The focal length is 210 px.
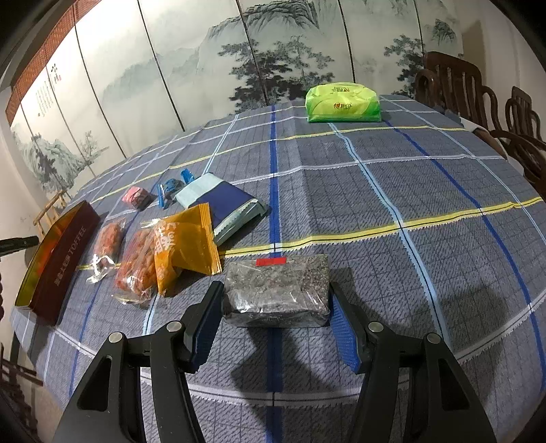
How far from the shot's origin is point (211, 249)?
0.164m

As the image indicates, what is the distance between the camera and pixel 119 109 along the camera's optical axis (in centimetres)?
85.2

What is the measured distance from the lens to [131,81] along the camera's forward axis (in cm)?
74.7

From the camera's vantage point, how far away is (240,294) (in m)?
0.109

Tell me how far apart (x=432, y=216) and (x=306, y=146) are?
19.2 centimetres

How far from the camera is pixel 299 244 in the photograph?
0.526ft

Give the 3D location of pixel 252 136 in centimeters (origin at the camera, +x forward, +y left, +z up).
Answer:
(35.4, 3.9, 17.2)

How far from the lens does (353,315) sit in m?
0.083

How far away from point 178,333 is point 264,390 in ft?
0.209

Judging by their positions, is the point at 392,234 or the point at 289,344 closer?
the point at 289,344

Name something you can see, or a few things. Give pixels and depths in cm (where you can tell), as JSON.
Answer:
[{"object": "dark clear-wrapped pack", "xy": [278, 290]}, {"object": "blue pouch", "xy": [222, 204], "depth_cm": 19.4}, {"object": "pink candy", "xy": [137, 197], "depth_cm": 25.8}, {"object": "checked cloth", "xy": [410, 204], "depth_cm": 16.1}, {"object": "orange bag", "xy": [184, 244], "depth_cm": 15.2}, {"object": "green tissue pack", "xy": [341, 102], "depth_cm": 29.9}]

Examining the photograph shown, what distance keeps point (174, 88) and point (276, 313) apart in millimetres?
1207

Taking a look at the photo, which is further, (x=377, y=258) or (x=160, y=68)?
(x=160, y=68)

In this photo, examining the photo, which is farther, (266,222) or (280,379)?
(266,222)

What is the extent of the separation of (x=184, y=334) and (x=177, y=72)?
3.945ft

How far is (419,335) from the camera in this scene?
0.298 ft

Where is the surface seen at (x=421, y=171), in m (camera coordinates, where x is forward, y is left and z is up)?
(0.190, -0.169, 0.069)

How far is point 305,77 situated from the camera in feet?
2.760
